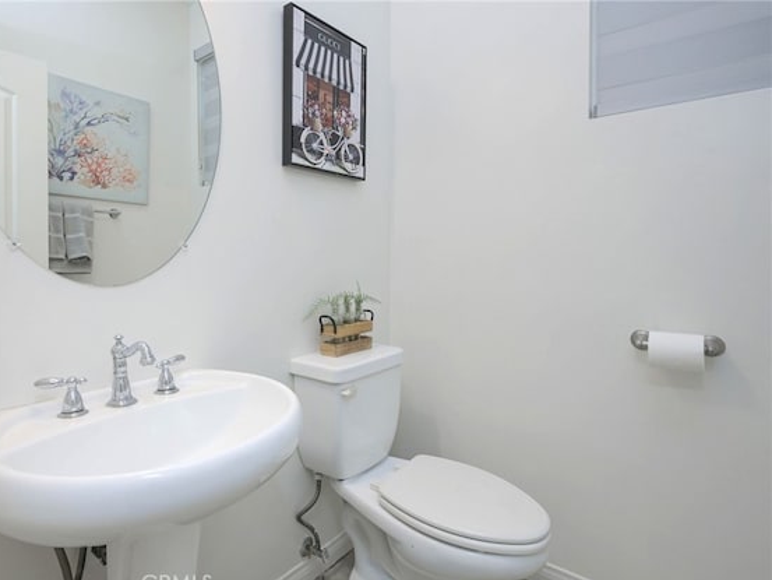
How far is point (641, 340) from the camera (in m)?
1.18
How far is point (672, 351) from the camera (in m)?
1.19
